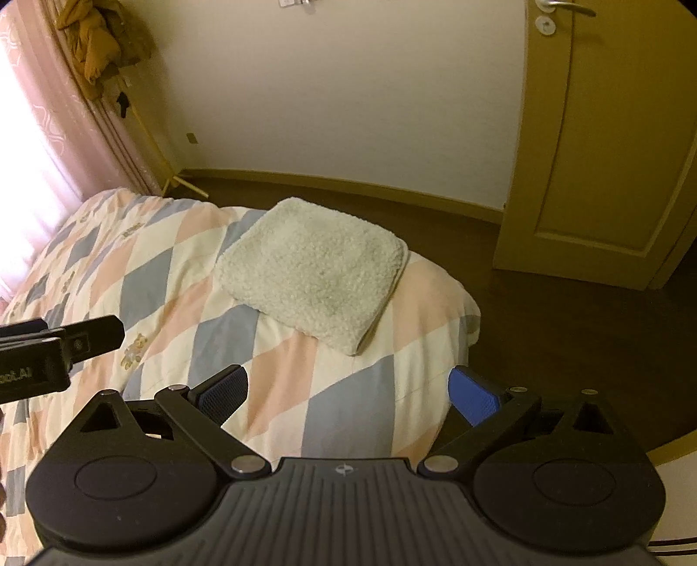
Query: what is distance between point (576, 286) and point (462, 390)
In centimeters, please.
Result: Measured in 3D, the distance from point (576, 286) to point (462, 390) is 131.6 centimeters.
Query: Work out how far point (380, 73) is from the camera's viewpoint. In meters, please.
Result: Point (380, 73) lies at roughly 1.034 meters from the camera.
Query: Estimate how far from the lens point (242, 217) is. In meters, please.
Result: The depth of point (242, 217) is 0.709 meters.
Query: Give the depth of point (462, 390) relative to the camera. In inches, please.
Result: From where the picture was taken, point (462, 390) is about 4.6 inches away.
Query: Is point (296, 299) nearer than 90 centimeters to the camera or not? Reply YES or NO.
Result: YES
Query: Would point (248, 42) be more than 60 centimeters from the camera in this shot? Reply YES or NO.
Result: YES
